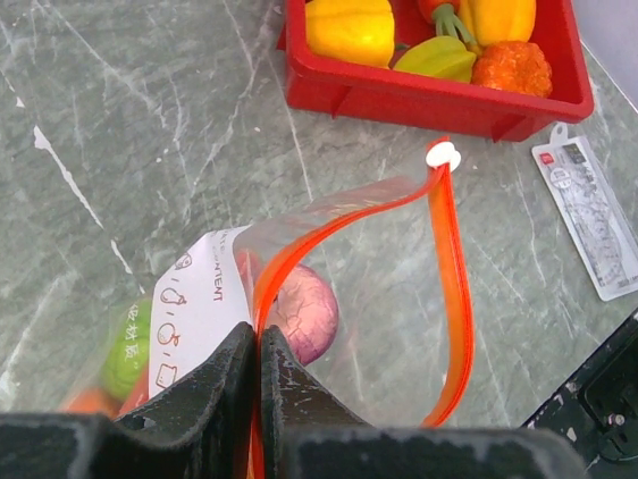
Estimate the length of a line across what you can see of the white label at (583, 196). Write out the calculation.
Actual size: about 18.4 cm
Opposite edges: (551, 133), (631, 292)
Size in pixels = sqrt((631 - 551)^2 + (292 - 133)^2) = 178 px
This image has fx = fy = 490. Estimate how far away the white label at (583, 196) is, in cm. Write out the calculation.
Distance from the camera = focal length * actual size / size in pixels = 490 * 18.4 / 178 = 50.7 cm
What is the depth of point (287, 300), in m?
0.292
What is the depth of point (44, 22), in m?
0.415
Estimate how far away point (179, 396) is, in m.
0.089
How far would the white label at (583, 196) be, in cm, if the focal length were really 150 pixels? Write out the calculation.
Distance from the camera = focal length * actual size / size in pixels = 150 * 18.4 / 178 = 15.5 cm
